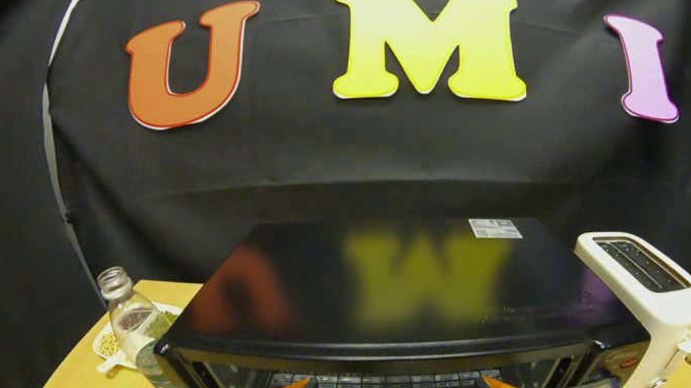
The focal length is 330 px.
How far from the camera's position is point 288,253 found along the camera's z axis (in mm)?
260

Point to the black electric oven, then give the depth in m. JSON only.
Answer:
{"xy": [384, 290], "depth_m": 0.193}

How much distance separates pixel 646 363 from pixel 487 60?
21.73 inches

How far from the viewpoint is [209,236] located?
619 mm

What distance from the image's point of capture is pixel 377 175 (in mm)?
561

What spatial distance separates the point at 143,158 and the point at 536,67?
772 millimetres

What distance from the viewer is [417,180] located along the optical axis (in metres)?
0.556

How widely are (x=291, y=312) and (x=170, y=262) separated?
0.599 metres

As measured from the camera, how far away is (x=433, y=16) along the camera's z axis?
0.483 metres

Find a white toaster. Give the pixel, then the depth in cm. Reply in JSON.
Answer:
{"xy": [651, 301], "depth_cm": 17.0}

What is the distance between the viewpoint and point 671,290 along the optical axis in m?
0.175

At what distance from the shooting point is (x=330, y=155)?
1.844 feet

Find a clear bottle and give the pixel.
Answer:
(133, 321)

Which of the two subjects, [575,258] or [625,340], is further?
[575,258]

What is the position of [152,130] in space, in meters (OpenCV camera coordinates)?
(-0.391, -0.164, 0.568)

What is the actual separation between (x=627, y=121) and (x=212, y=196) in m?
0.829

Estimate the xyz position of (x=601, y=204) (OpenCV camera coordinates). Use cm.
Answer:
(50.5, -0.5, 50.8)

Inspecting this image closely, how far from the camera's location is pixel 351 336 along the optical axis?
6.00 inches

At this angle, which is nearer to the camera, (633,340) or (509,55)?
(633,340)
